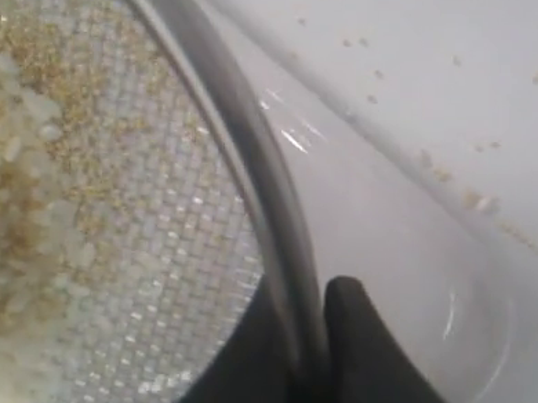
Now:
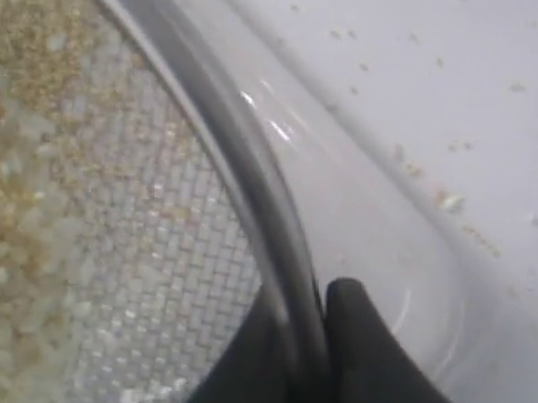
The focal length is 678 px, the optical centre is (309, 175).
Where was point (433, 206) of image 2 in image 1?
[465, 208]
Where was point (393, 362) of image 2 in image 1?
on the gripper
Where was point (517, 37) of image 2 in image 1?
[536, 26]
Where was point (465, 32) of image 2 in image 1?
[480, 27]
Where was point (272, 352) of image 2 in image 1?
on the gripper
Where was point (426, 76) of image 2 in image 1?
[445, 76]
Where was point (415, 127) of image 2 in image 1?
[439, 130]
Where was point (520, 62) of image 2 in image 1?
out of view
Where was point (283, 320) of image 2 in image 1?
moved
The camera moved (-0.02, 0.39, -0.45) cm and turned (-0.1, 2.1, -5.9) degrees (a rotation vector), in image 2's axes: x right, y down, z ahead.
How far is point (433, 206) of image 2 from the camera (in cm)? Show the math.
Match in image 1: (465, 208)
Lens distortion: small
Without the rotation = (465, 208) rotated by (0.1, -2.1, 5.9) degrees = (435, 221)
Shift in y = 221 - 206 = 15 px
Pixels from centre = 221 - 175 = 46 px
Depth = (focal length * move down - pixels from centre * move ahead) / shift = (678 * 0.39 - 46 * (-0.45)) / 15 = (264.42 - (-20.7)) / 15 = 285.12 / 15 = 19.0 cm
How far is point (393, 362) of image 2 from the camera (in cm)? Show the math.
Match in image 1: it moves with the camera, so can't triangulate
Estimated depth: about 9.6 cm
